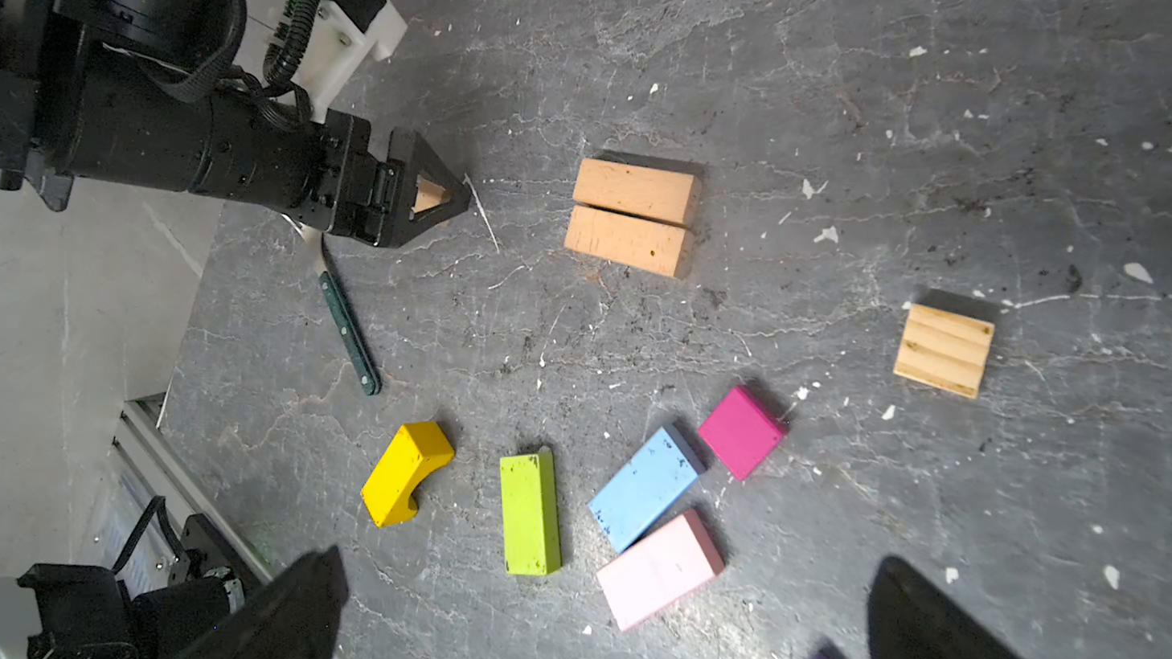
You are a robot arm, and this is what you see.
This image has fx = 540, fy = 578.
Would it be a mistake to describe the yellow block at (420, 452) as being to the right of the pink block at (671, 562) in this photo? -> yes
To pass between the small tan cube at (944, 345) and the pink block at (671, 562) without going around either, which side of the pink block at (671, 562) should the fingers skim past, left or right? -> right
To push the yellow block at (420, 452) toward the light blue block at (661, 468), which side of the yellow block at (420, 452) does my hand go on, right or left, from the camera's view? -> left
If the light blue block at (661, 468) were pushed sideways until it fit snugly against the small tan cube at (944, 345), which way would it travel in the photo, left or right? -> right
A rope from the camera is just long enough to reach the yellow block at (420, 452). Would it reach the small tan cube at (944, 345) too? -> yes
